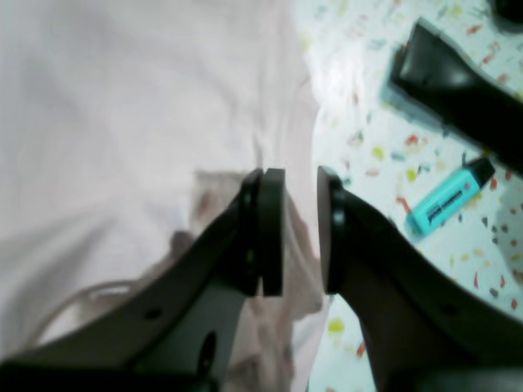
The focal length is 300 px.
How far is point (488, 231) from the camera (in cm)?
29.0
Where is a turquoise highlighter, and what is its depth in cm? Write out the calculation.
Location: (446, 198)
Endpoints: (441, 183), (462, 207)
Size in pixels = sqrt((462 - 441)**2 + (207 - 183)**2) = 32 px
Actual size ~ 2.8 cm
Distance from the camera = focal length * actual size / size in pixels = 300 * 2.8 / 32 = 26.2 cm
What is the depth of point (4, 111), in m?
0.178
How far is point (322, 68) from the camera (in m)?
0.256
